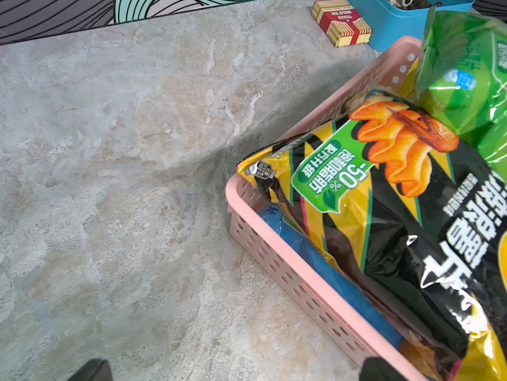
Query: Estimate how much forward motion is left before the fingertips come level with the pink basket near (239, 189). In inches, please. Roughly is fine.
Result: 6 in.
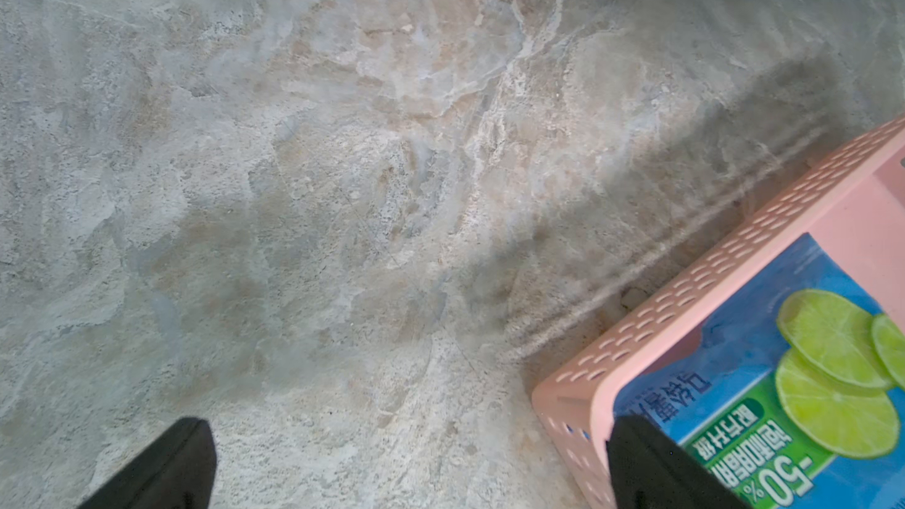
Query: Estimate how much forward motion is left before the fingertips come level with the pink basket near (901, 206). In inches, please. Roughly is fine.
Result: 8 in.
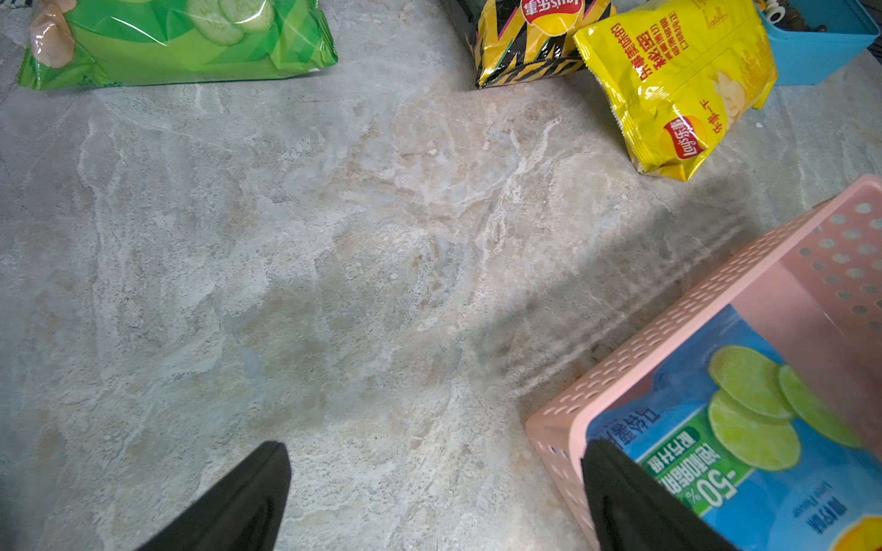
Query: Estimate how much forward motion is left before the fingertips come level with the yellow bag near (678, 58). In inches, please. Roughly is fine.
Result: 11 in.
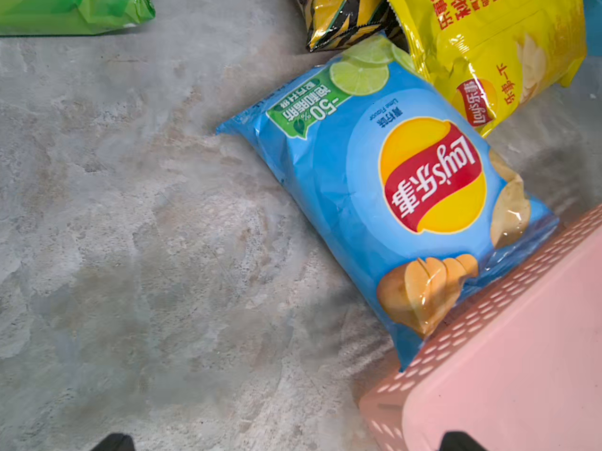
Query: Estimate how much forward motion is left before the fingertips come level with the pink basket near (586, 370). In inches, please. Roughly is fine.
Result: 5 in.
